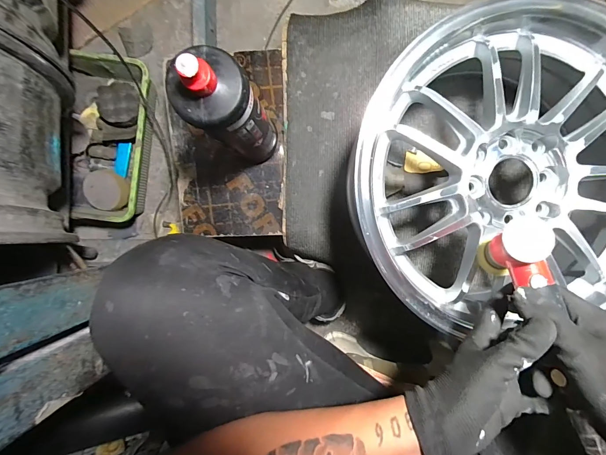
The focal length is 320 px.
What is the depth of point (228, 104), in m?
0.388
